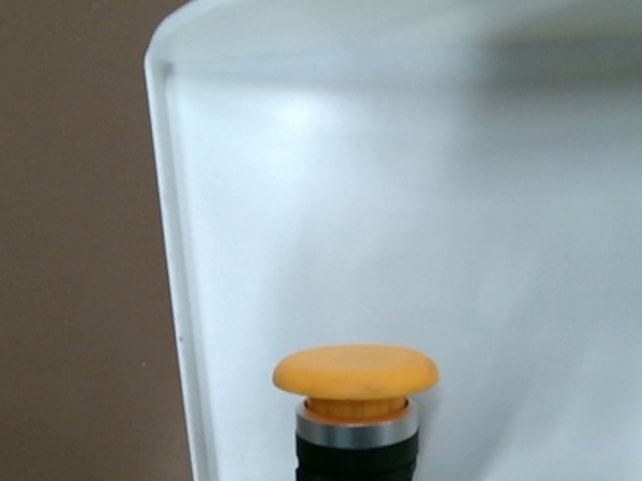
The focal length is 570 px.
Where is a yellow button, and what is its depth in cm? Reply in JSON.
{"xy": [353, 381], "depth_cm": 13.5}
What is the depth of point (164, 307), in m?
0.384
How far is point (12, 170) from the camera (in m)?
0.370
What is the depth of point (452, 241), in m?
0.166
